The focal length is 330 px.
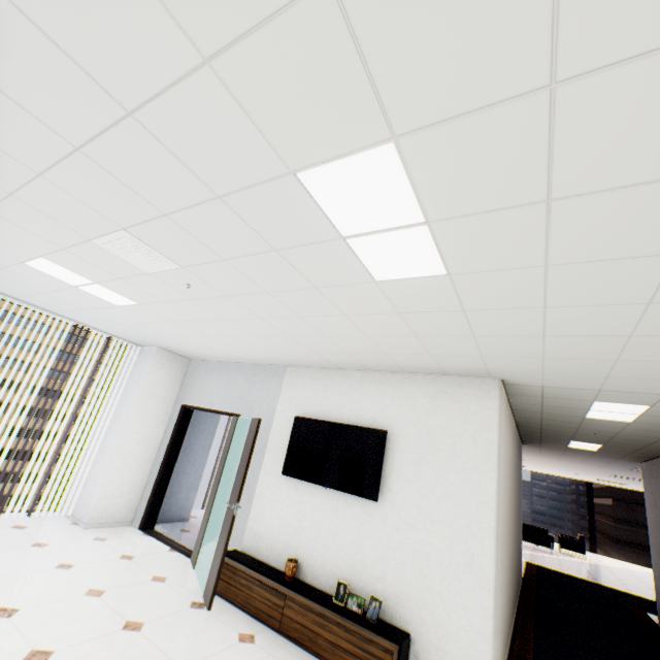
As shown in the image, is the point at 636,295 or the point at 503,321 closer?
the point at 636,295

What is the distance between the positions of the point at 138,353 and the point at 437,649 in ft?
20.5

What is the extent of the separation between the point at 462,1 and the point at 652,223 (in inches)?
47.3

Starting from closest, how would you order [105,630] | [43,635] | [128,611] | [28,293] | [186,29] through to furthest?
[186,29]
[43,635]
[105,630]
[128,611]
[28,293]

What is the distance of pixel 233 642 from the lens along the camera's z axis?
3.13 metres

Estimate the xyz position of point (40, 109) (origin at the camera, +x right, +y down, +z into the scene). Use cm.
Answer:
(-129, -99, 148)

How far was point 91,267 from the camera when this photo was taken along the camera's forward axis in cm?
312

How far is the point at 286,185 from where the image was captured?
1604 millimetres

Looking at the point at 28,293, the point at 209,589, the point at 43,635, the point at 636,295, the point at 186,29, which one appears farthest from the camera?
the point at 28,293

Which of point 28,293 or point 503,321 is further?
point 28,293

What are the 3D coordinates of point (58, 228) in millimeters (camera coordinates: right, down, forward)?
(-2068, -773, 2512)

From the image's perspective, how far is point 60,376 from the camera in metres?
59.7

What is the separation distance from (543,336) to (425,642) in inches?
122

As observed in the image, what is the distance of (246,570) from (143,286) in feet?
11.4

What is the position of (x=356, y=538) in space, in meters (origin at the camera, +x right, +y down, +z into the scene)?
(0.31, 2.43, 3.84)

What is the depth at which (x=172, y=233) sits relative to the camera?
7.36 ft

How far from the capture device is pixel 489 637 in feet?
9.71

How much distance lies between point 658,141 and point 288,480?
4.70 m

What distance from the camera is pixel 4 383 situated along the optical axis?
175 feet

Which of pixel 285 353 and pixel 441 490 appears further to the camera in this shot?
pixel 285 353

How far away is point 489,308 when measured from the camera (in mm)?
2326

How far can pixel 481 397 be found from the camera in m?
3.77

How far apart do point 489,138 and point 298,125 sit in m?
0.71
